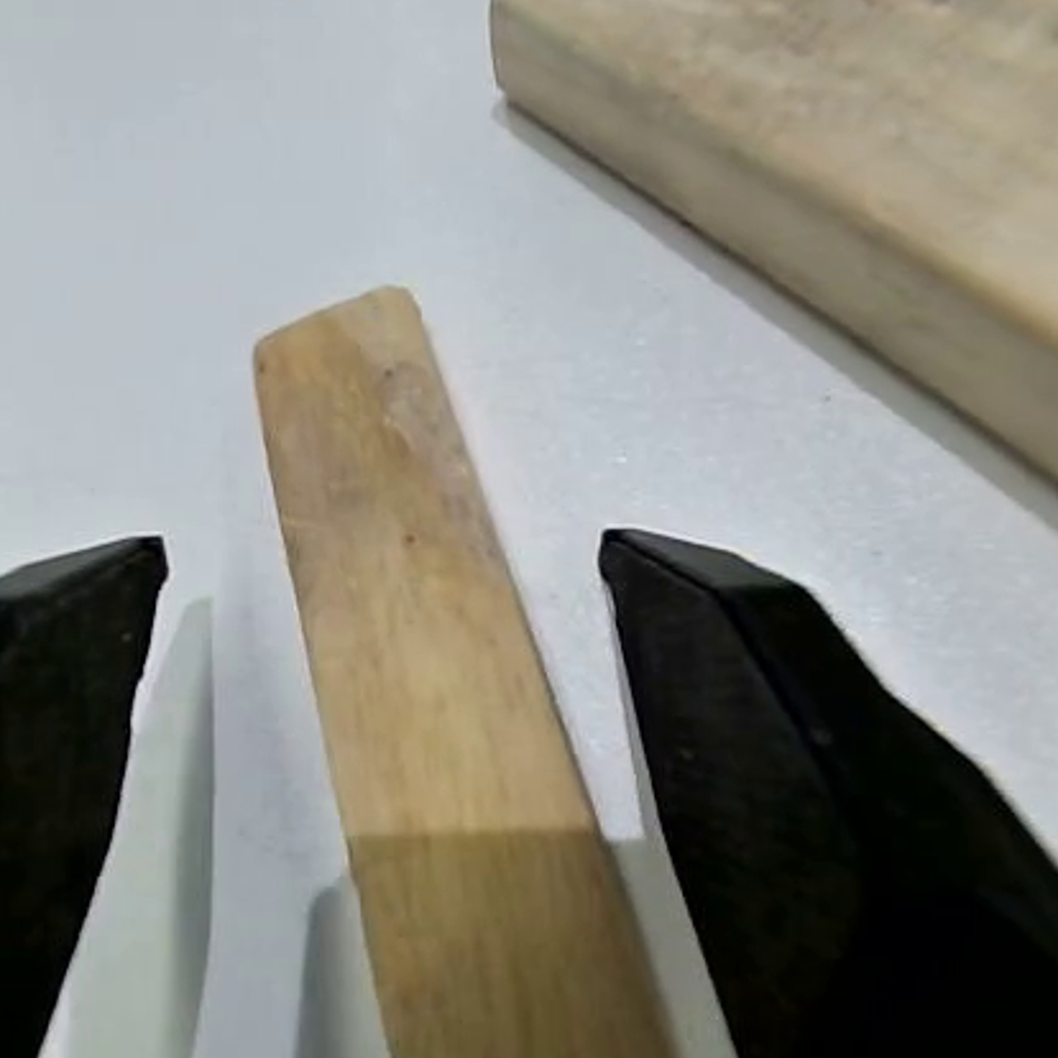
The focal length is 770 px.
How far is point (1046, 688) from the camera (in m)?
0.080
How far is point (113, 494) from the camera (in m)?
0.114
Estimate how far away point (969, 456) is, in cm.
9.2
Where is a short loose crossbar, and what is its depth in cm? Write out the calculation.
Pixel: (417, 737)
Endpoints: (331, 768), (553, 699)
Size in the image = √((553 - 331)² + (768 - 699)²) = 232 px
True size ≈ 2.6 cm
Distance from the camera = focal length × true size / size in the image = 770 × 2.6 / 232 = 8.6 cm
